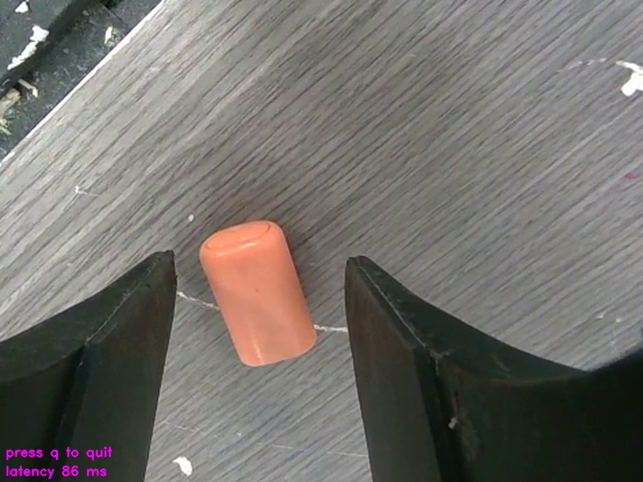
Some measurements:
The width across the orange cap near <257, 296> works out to 2.4 centimeters.
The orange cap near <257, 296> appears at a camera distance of 14.3 centimeters.
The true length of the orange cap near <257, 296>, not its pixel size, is 4.1 centimeters.
